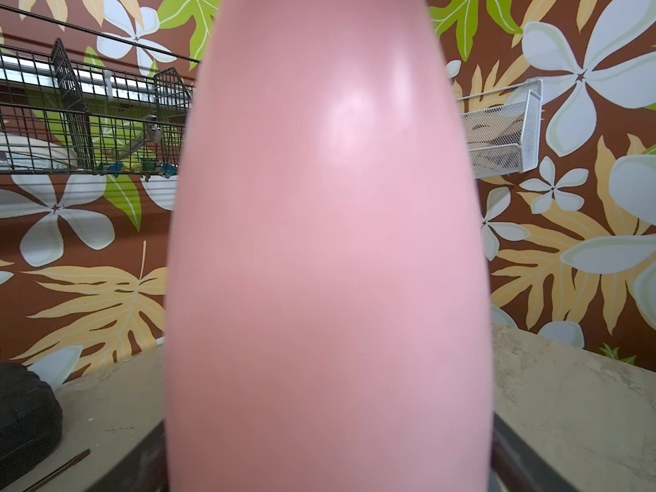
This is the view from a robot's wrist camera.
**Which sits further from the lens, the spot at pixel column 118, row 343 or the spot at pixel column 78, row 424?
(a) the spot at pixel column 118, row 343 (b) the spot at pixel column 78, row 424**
(a)

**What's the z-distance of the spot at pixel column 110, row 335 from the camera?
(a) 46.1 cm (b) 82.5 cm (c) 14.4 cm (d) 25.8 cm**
(a)

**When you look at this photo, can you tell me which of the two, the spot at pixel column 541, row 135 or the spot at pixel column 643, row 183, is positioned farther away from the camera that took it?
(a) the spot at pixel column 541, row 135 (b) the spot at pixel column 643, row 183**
(a)

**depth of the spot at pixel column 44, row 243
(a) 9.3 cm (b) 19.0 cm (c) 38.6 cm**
(c)

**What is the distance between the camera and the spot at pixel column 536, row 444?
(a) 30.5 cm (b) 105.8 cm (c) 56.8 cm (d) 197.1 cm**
(a)

